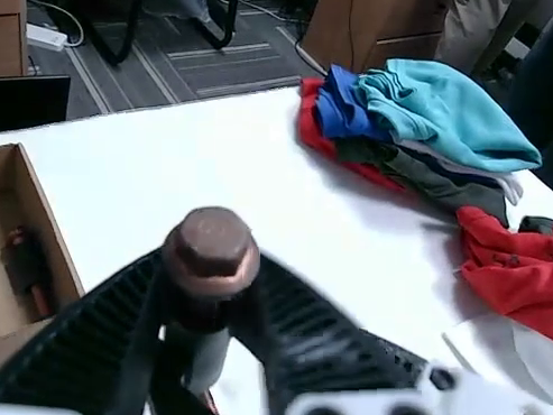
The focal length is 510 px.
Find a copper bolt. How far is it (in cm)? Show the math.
Location: (211, 256)
Opposite edges: (180, 223), (244, 287)
Apparent size = √((244 - 180)² + (287 - 223)²) = 91 px
Real size ≈ 2.0 cm
Depth = focal length · real size / apparent size = 510 · 2.0 / 91 = 11.2 cm
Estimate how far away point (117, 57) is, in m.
1.50
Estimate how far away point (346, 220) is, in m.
0.45
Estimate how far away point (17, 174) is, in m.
0.37
